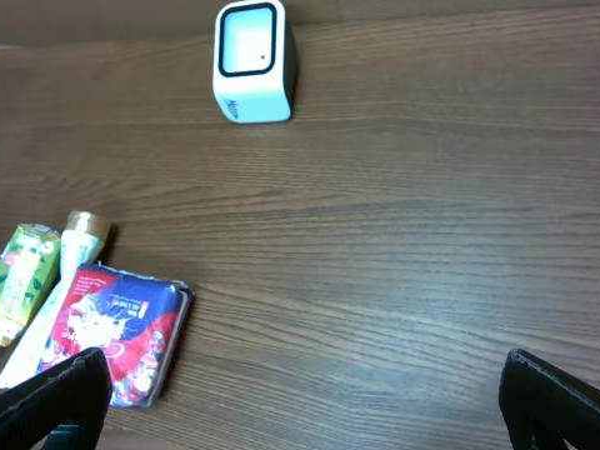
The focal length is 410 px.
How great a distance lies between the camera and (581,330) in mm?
341

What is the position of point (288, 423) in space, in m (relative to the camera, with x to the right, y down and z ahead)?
(-0.011, 0.186, 0.380)

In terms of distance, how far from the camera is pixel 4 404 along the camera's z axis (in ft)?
0.219

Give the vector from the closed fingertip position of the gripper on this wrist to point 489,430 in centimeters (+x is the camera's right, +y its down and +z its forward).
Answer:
(15.7, 13.6, 23.9)

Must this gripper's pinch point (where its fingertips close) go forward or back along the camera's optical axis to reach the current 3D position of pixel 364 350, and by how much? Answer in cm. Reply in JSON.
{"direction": "forward", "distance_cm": 28.9}

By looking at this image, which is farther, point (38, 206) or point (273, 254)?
point (38, 206)

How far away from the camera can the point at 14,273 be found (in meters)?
0.477

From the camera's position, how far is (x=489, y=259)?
15.05 inches

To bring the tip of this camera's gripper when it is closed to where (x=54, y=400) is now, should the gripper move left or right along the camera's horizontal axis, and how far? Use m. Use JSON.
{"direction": "left", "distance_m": 0.046}

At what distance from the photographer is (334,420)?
0.370 meters

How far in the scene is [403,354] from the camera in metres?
0.374

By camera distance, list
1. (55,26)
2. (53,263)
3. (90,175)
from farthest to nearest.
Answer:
(55,26) > (90,175) > (53,263)

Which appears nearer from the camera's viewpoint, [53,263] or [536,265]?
[536,265]

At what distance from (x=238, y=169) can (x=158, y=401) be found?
0.274 m

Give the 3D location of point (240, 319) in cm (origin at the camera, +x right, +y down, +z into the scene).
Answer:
(-6.3, 10.0, 43.0)

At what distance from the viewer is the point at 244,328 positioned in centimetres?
42.5

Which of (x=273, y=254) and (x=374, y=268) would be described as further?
(x=273, y=254)

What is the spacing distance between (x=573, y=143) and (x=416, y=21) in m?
0.240

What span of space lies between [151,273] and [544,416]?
0.461 meters

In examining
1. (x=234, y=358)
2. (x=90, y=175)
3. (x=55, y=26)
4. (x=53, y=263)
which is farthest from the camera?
(x=55, y=26)

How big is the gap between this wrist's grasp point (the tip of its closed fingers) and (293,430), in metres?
0.322

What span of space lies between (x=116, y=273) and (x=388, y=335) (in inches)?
11.43

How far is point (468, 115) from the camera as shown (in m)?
0.442

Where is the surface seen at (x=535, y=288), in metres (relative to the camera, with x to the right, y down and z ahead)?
(0.213, 0.057, 0.363)

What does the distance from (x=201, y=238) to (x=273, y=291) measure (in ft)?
0.375

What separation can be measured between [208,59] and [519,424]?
603 millimetres

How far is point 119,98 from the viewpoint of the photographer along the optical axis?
0.611m
